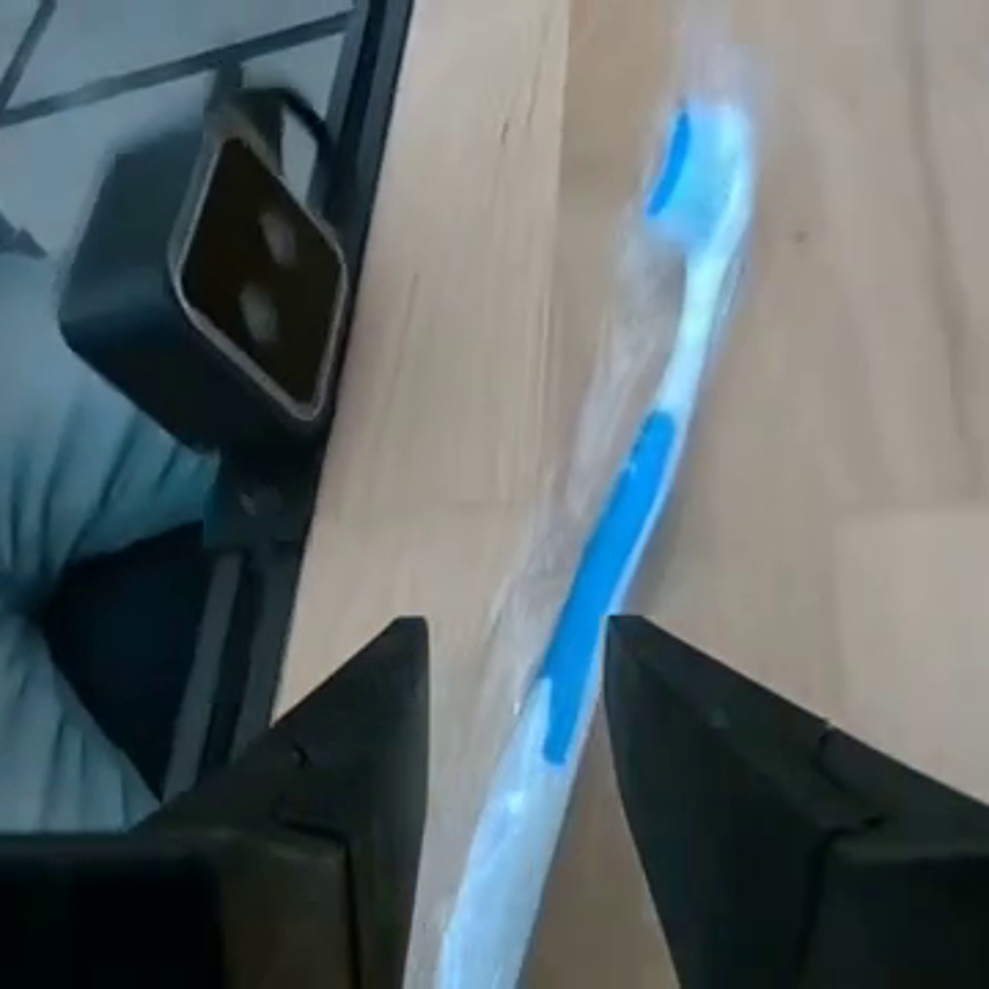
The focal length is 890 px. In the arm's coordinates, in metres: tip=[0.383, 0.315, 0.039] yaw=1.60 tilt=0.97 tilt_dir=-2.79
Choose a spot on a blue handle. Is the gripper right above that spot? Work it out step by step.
Blue handle: at (603, 564)
Where the gripper would land: (572, 708)
Error right in the picture ≈ 0.006 m
Error up in the picture ≈ 0.023 m
Picture right, in the arm's axes = (cos(yaw), sin(yaw)) = (cos(1.60), sin(1.60)) = (-0.029, 1.000)
Picture up, in the arm's axes = (-sin(yaw), cos(yaw)) = (-1.000, -0.029)
Move = error right * picture right + error up * picture up = 0.006 * (-0.029, 1.000) + 0.023 * (-1.000, -0.029) = (-0.023, 0.005) m
Target = tip + move = (0.383, 0.315) + (-0.023, 0.005) = (0.360, 0.320) m
Distance to move = sqrt((-0.023)^2 + 0.005^2) = 0.024 m
Lined up (within 0.02 m)? 0.024 >= 0.02, so no
